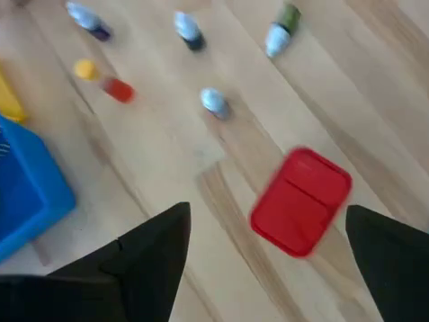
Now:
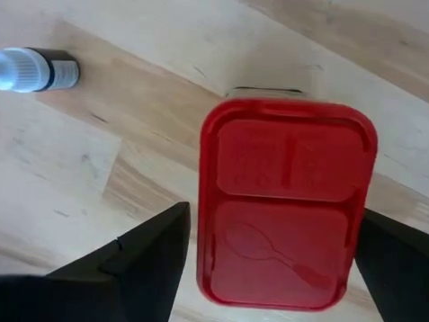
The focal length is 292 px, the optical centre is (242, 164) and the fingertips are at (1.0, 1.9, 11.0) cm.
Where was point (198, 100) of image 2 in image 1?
[274, 155]
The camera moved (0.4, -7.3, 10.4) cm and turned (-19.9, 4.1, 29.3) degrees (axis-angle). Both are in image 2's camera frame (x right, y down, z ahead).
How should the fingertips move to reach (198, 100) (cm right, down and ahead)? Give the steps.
Match in image 1: (274, 155)
Lens distortion: small
With the camera's turn undone = (274, 155) rotated by (19.9, -4.1, -29.3) degrees = (219, 42)
Disparity in y = 42 − 100 = -58 px
Pixels from centre = 42 − 164 = -122 px
Depth = (focal length × move down − pixels from centre × move ahead) ÷ disparity = (292 × (-7.3) − (-122) × 10.4) ÷ (-58) = (-2131.6 − (-1268.8)) ÷ (-58) = -862.8 ÷ (-58) = 14.9 cm
Right of the camera = (x − centre x) × depth ÷ focal length = (198 − 242) × 14.9 ÷ 292 = -2.2 cm
Down from the camera = (y − centre y) × depth ÷ focal length = (100 − 164) × 14.9 ÷ 292 = -3.3 cm
From the fingertips = (right, down, depth) − fingertips = (-2.2, -3.3, 14.9) − (1.0, 1.9, 11.0) = (-3.2, -5.2, 3.9) cm
Would closing now pinch that exact spot? no
